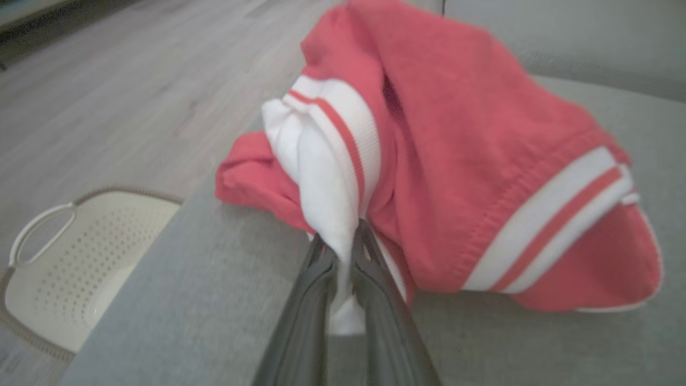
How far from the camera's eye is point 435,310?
0.106 metres

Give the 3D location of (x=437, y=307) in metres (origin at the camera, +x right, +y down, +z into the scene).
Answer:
(0.039, 0.042, 0.107)

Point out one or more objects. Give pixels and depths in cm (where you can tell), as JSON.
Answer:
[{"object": "white cloth", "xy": [327, 199]}, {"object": "cream perforated basket", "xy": [69, 257], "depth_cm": 41.6}]

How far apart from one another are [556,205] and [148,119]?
1020 millimetres

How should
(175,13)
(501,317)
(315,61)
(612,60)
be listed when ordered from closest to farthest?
(501,317), (315,61), (612,60), (175,13)

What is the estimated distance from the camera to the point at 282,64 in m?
1.013

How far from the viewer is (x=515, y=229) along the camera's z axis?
8.0 cm

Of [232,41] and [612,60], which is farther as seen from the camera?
[232,41]

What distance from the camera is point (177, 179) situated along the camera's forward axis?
657mm

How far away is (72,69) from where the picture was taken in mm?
1000

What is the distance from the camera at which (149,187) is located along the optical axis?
0.639 meters

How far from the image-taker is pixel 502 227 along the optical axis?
0.081 metres

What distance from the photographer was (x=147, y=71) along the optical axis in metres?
0.979

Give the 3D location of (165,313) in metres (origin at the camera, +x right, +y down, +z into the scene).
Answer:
(-0.083, 0.051, 0.120)

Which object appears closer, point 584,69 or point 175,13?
point 584,69

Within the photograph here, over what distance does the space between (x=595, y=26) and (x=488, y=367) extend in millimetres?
541

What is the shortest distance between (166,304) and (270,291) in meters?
0.052

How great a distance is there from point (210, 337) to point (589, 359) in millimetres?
150
